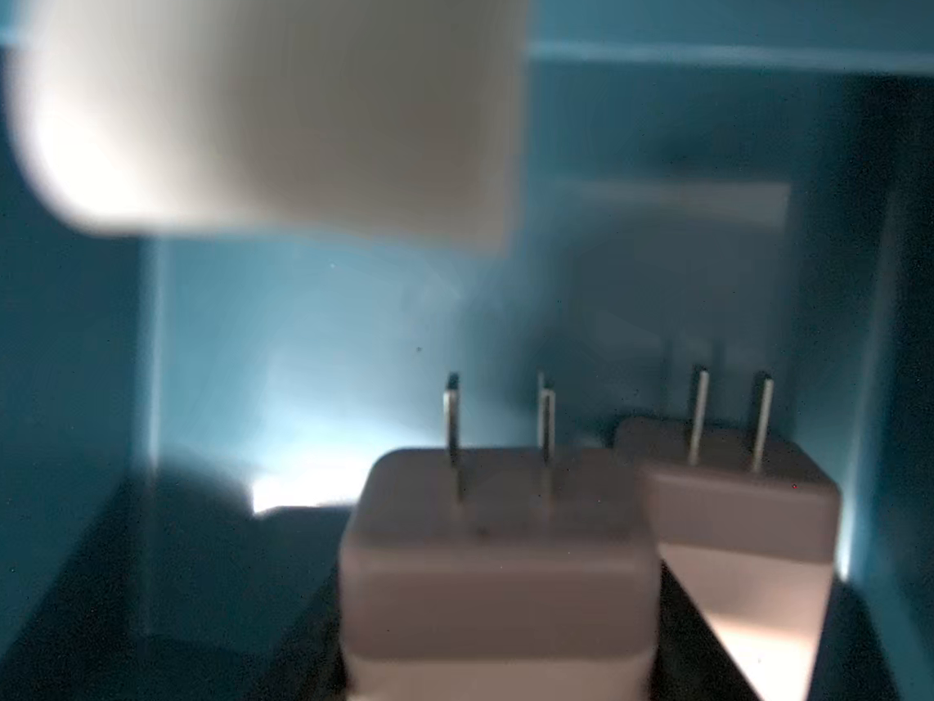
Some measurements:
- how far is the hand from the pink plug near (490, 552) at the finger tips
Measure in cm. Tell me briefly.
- Distance from the claw tips to the pink plug near (490, 552) is estimated at 3.1 centimetres.
